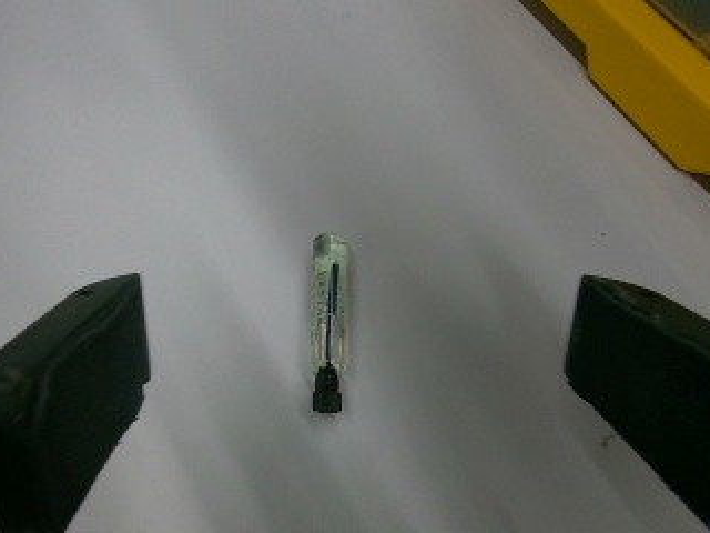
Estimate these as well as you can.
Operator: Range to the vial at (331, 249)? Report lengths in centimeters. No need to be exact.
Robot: Looks like 15 centimeters.
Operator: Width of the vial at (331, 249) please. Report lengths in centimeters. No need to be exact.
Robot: 1 centimeter
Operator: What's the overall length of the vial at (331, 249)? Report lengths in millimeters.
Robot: 55 millimeters.
